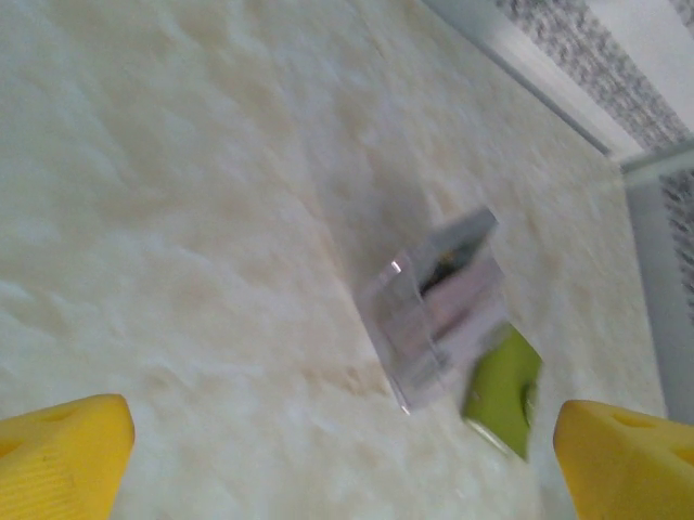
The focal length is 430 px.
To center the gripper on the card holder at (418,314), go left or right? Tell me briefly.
I'd say right.
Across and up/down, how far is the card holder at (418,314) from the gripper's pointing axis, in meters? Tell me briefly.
Shift 0.050m to the right and 0.083m down.
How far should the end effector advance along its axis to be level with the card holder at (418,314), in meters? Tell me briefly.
0.171m in the pointing direction.
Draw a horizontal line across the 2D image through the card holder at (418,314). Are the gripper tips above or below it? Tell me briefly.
In the 2D image, the gripper tips are below the card holder at (418,314).
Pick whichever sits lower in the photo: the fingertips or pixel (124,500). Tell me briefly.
In the photo, pixel (124,500) appears lower than the fingertips.
